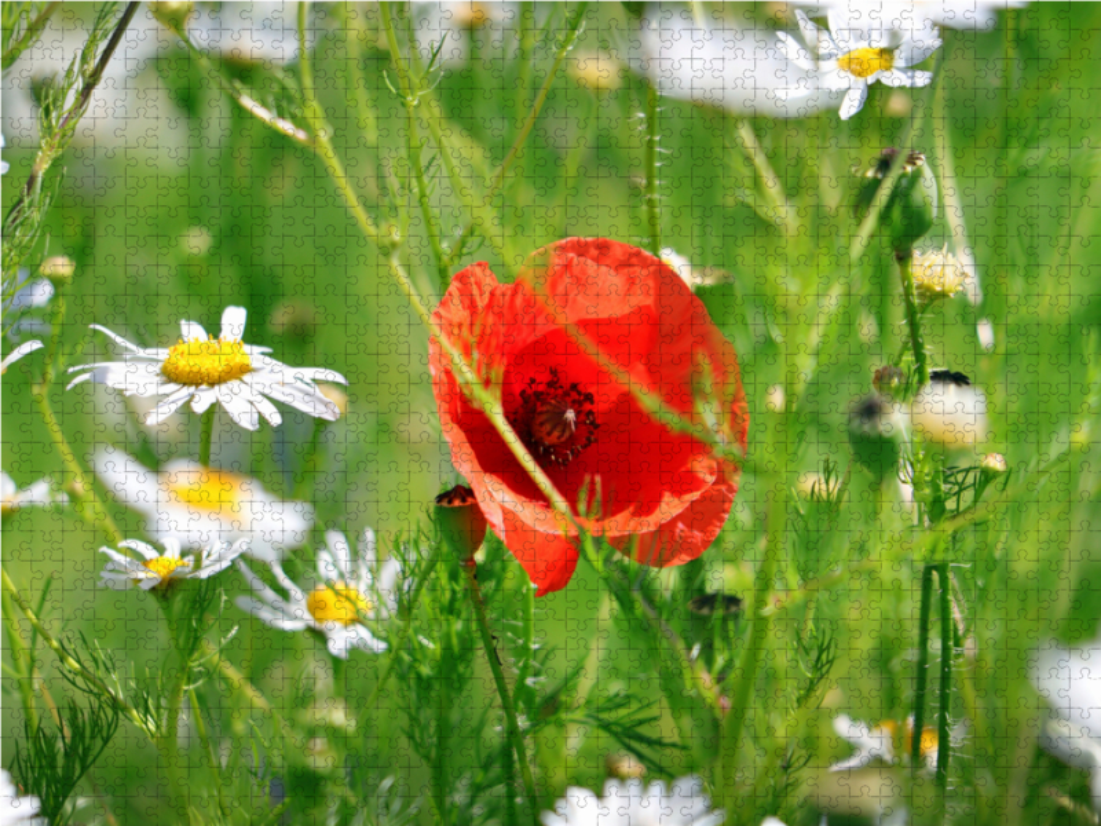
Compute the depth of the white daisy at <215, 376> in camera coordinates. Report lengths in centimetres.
approximately 30.7 centimetres
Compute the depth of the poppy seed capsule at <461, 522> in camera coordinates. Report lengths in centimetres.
approximately 27.7 centimetres
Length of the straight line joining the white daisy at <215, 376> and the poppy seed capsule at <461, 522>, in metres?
approximately 0.061 metres
